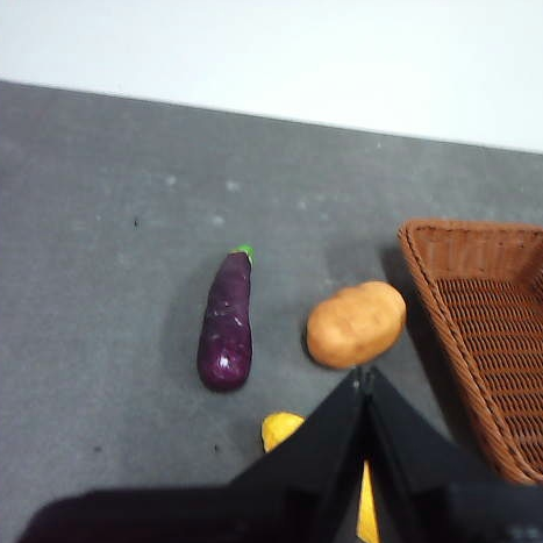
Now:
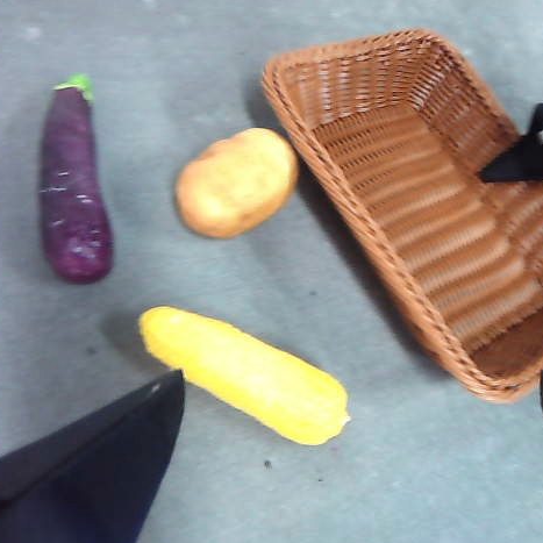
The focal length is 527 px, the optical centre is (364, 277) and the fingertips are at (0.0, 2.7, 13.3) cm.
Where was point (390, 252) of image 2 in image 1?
[477, 375]
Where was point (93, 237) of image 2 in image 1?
[238, 351]
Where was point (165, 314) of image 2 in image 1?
[284, 418]
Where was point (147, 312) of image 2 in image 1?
[269, 416]
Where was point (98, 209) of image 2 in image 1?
[246, 331]
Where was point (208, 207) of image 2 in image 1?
[330, 335]
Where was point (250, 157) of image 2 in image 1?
[369, 300]
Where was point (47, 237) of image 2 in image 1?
[203, 349]
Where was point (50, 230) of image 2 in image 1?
[208, 343]
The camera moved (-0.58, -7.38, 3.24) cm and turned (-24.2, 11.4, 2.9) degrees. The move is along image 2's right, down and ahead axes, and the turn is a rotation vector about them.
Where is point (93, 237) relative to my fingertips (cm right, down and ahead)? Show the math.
In image 1: (238, 351)
Lens distortion: small
Corrected for the turn = (238, 351) rotated by (24.2, -11.4, -2.9) degrees = (111, 130)
Disparity in y = 130 - 237 = -107 px
Pixels from centre = 130 - 277 = -147 px
Depth = (focal length × move down - pixels from centre × move ahead) / disparity = (527 × (-7.38) - (-147) × 3.24) / (-107) = (-3889.26 - (-476.28)) / (-107) = -3412.98 / (-107) = 31.9 cm
Right of the camera = (x - centre x) × depth / focal length = (93 - 364) × 31.9 / 527 = -16.4 cm
Down from the camera = (y - centre y) × depth / focal length = (237 - 277) × 31.9 / 527 = -2.4 cm
From the fingertips = (right, down, depth) - fingertips = (-16.4, -2.4, 31.9) - (0.0, 2.7, 13.3) = (-16.4, -5.1, 18.6) cm
If I closed now, would that point be between the fingertips? no
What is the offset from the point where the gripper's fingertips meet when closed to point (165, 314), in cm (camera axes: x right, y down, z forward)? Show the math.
In image 1: (284, 418)
Lens distortion: small
Corrected for the turn = (284, 418) rotated by (24.2, -11.4, -2.9) degrees = (176, 199)
Disparity in y = 199 - 314 = -115 px
Pixels from centre = 199 - 277 = -78 px
Depth = (focal length × move down - pixels from centre × move ahead) / disparity = (527 × (-7.38) - (-78) × 3.24) / (-115) = (-3889.26 - (-252.72)) / (-115) = -3636.54 / (-115) = 31.6 cm
Right of the camera = (x - centre x) × depth / focal length = (165 - 364) × 31.6 / 527 = -11.9 cm
Down from the camera = (y - centre y) × depth / focal length = (314 - 277) × 31.6 / 527 = 2.2 cm
From the fingertips = (right, down, depth) - fingertips = (-11.9, 2.2, 31.6) - (0.0, 2.7, 13.3) = (-11.9, -0.5, 18.3) cm
If I closed now, would that point be between the fingertips? no
